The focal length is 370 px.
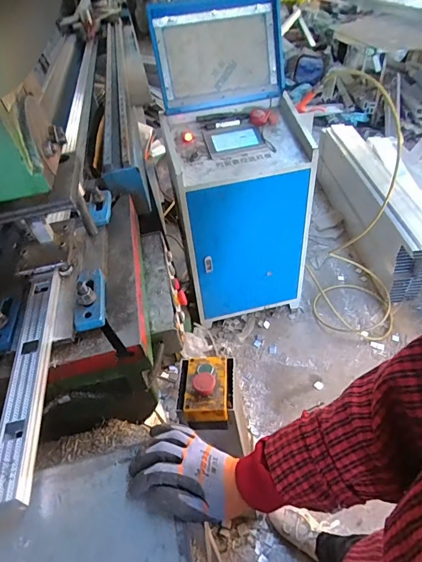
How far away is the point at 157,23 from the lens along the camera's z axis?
1156 millimetres

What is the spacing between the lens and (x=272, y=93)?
4.413ft

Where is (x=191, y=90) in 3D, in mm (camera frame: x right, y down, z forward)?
(-69, -674, 1301)

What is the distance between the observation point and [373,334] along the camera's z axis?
1602 millimetres

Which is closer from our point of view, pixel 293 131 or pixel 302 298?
pixel 293 131

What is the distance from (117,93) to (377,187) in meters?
1.306

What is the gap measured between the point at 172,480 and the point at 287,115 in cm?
124.9

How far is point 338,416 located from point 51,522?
1.182ft

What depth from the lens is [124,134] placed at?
1.073m

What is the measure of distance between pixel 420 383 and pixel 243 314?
1.363 meters

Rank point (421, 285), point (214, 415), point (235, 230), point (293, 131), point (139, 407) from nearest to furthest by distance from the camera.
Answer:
1. point (214, 415)
2. point (139, 407)
3. point (293, 131)
4. point (235, 230)
5. point (421, 285)

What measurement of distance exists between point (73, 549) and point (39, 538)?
4.4 cm

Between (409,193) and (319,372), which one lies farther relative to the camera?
(409,193)

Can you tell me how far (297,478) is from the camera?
415 millimetres

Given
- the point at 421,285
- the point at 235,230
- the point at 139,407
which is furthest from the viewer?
the point at 421,285

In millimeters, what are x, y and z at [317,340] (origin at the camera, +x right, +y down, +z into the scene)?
(461, 259, 1616)

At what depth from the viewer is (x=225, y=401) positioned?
0.620 meters

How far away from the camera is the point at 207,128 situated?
1294mm

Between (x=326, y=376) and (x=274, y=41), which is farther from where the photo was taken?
(x=326, y=376)

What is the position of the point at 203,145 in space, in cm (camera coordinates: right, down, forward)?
(-2.5, -46.1, 125.0)

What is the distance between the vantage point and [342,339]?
159.2cm

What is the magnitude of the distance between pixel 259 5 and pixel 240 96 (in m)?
0.277

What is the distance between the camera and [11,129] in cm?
54.4
